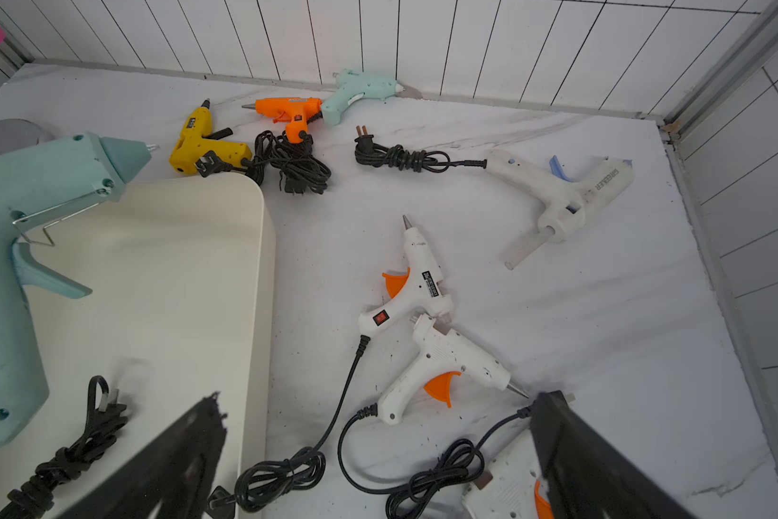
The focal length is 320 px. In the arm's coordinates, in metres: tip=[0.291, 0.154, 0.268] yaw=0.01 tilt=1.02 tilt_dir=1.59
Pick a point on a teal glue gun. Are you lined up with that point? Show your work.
Teal glue gun: pixel (18, 205)
Spot straight below the gripper: (385, 437)
Offset right in the picture ≈ -0.230 m
Offset up in the picture ≈ 0.108 m
Picture right, in the arm's axes = (cos(yaw), sin(yaw)) = (cos(0.01), sin(0.01)) = (1.000, 0.010)
Picture up, in the arm's axes = (-sin(yaw), cos(yaw)) = (-0.010, 1.000)
Move = offset right × picture right + offset up × picture up = -0.230 × (1.000, 0.010) + 0.108 × (-0.010, 1.000) = (-0.231, 0.106) m
New position = tip + move = (0.291, 0.154) + (-0.231, 0.106) = (0.060, 0.260) m
Distance to move = √((-0.231)² + 0.106²) = 0.254 m
Lined up (within 0.02 m)? 0.254 ≥ 0.02, so no
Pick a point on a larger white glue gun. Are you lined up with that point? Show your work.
Larger white glue gun: pixel (574, 201)
Spot straight below the gripper: (385, 437)
Offset right in the picture ≈ 0.230 m
Offset up in the picture ≈ 0.234 m
Picture right, in the arm's axes = (cos(yaw), sin(yaw)) = (cos(0.01), sin(0.01)) = (1.000, 0.010)
Picture up, in the arm's axes = (-sin(yaw), cos(yaw)) = (-0.010, 1.000)
Move = offset right × picture right + offset up × picture up = 0.230 × (1.000, 0.010) + 0.234 × (-0.010, 1.000) = (0.228, 0.236) m
New position = tip + move = (0.291, 0.154) + (0.228, 0.236) = (0.519, 0.390) m
Distance to move = √(0.228² + 0.236²) = 0.328 m
Lined up (within 0.02 m)? 0.328 ≥ 0.02, so no
